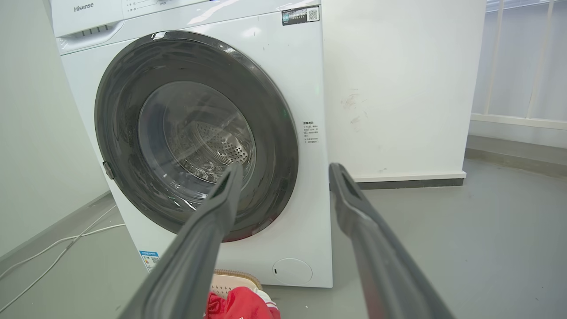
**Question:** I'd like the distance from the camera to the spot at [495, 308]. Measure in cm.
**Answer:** About 53.0 cm

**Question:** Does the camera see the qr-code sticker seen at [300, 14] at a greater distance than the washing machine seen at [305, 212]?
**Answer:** No

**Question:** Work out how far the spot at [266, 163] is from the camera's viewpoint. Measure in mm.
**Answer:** About 468 mm

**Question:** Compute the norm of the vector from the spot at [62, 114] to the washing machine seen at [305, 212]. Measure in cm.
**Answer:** About 136.4 cm

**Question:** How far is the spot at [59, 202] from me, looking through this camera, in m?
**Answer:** About 1.061 m

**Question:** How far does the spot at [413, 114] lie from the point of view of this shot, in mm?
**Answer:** About 974 mm

